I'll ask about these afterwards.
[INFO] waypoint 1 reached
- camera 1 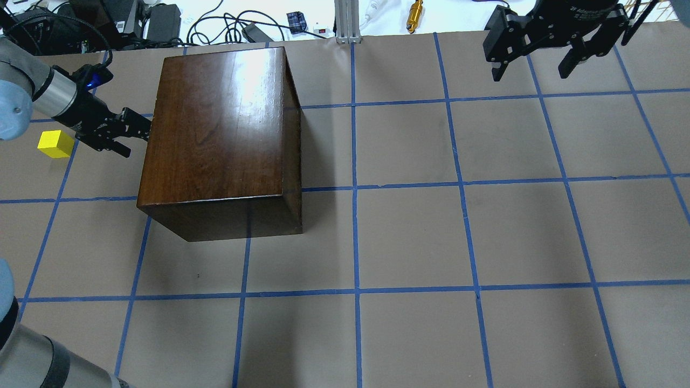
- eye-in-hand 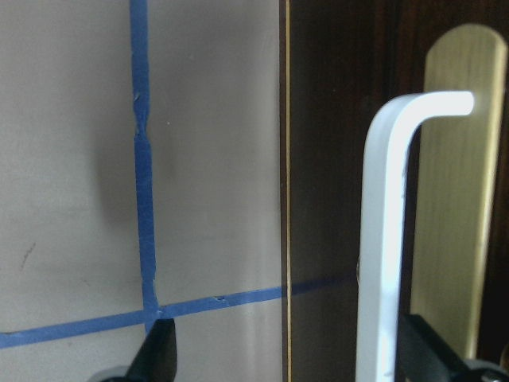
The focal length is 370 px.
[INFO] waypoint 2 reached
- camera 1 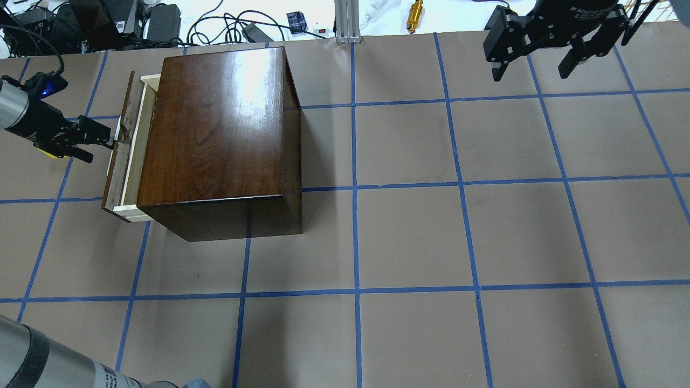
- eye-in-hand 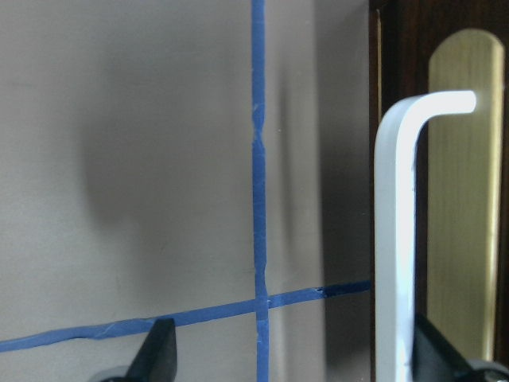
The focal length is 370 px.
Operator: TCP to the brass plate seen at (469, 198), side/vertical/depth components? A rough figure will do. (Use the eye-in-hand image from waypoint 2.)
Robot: right by 3in, then up by 2in, then forward by 0in
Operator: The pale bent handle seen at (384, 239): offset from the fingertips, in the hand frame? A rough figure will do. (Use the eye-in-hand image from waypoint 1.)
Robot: right by 1in, then up by 2in, then back by 1in
